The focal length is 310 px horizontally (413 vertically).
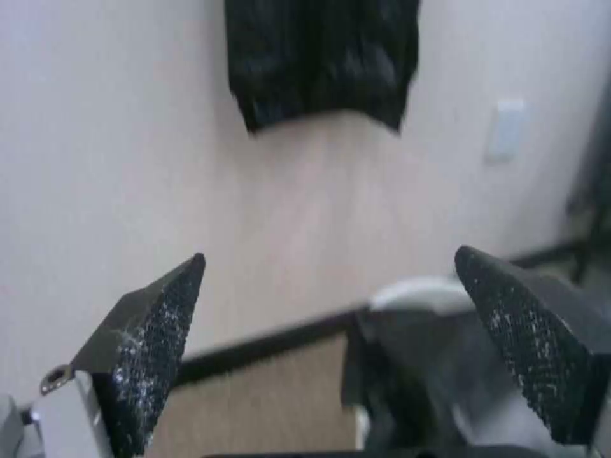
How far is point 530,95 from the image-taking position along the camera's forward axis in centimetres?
65.7

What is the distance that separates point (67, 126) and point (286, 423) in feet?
1.638

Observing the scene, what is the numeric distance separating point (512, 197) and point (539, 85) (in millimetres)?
208

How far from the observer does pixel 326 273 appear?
2.225ft

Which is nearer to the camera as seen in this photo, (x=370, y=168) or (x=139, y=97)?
(x=139, y=97)

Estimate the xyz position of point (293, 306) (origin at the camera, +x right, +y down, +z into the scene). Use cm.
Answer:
(-2.5, 12.4, 68.0)

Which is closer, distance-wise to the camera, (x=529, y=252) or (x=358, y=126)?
(x=358, y=126)

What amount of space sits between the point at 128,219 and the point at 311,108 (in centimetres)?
32.6

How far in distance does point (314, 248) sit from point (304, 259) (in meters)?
0.027

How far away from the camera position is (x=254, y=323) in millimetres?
662

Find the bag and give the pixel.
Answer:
[408,382]

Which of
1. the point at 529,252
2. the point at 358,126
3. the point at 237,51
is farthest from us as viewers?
the point at 529,252

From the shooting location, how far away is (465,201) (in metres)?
0.723

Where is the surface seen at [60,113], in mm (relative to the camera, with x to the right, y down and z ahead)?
(-333, -120, 410)

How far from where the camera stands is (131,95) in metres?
0.431

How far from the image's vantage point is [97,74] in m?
0.408

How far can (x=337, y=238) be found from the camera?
0.651 m

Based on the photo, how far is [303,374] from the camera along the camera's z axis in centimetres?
65.5
